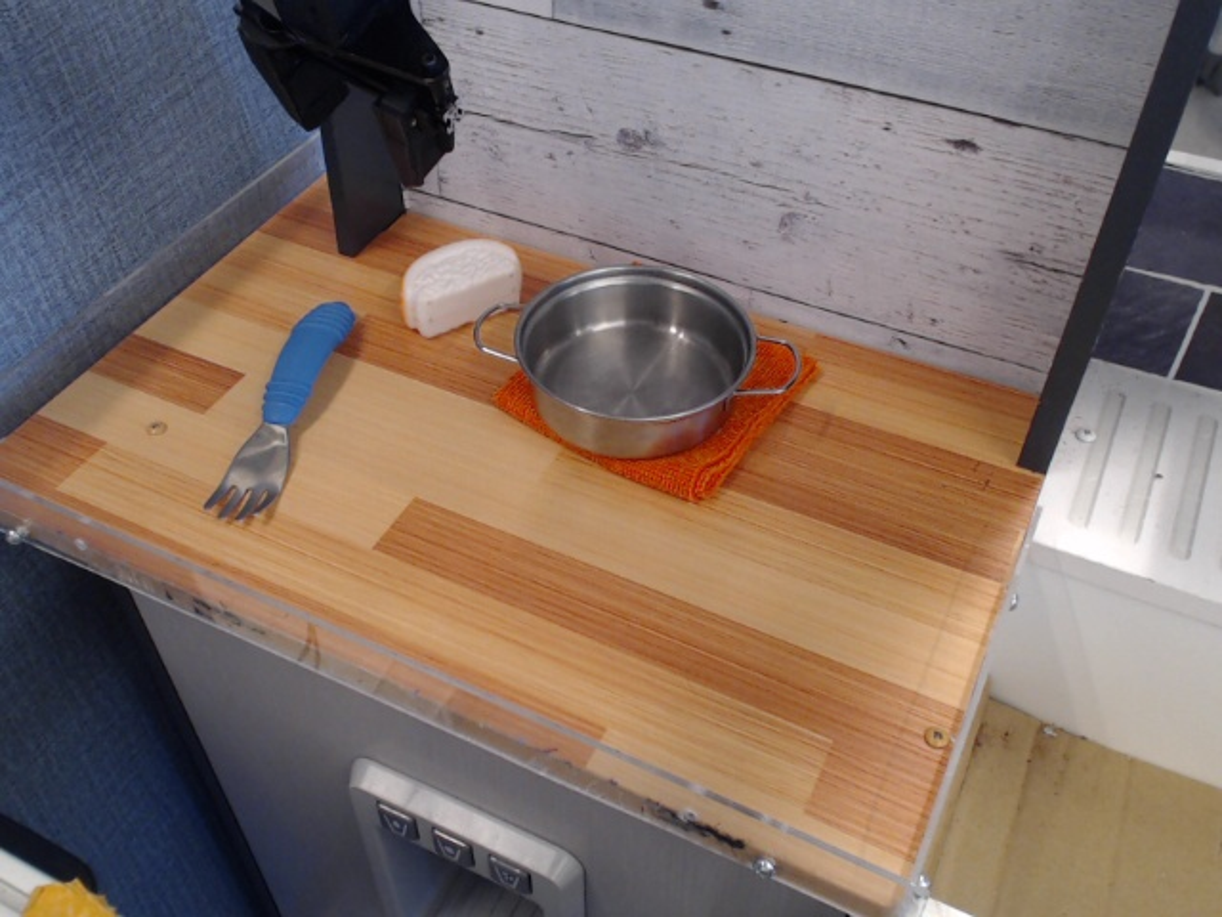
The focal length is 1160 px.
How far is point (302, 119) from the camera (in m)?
0.47
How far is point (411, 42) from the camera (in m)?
0.40
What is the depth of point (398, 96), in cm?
41.2
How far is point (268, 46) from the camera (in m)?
0.43
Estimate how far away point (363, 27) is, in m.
0.41
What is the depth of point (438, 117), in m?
0.41
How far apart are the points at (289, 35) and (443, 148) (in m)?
0.07
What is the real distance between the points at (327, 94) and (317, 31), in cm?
7.6
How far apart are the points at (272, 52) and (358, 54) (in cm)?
5.1
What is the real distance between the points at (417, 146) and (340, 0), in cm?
5.7
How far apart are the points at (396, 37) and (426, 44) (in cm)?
1.2
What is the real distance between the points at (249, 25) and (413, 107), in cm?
7.5
